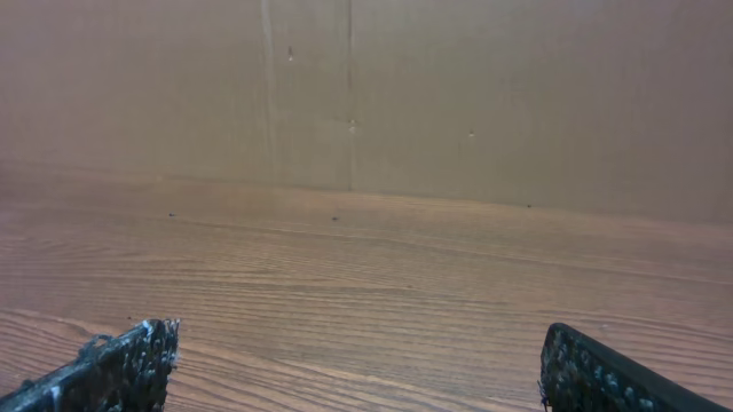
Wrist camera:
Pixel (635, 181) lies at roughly 55.2 cm from the camera.
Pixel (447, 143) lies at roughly 59.3 cm from the camera.
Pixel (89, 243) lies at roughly 50.3 cm from the camera.
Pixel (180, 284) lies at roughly 42.0 cm from the camera.
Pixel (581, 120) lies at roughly 53.7 cm from the camera.
